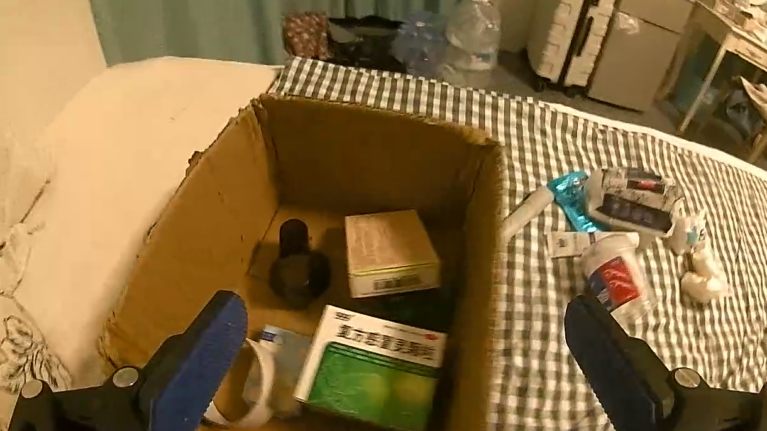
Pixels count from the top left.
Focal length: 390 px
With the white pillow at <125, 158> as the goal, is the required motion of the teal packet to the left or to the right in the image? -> left
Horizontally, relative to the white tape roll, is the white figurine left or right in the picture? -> right
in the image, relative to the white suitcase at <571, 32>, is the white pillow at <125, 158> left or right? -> left
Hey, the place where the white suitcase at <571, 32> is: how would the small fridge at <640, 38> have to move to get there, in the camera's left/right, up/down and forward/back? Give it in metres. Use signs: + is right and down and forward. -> (-0.362, -0.002, +0.059)
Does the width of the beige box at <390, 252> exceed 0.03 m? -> yes
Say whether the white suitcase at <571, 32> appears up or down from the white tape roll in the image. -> up
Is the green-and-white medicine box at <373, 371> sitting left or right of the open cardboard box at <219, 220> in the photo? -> right
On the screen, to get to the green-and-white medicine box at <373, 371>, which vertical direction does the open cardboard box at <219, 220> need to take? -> down
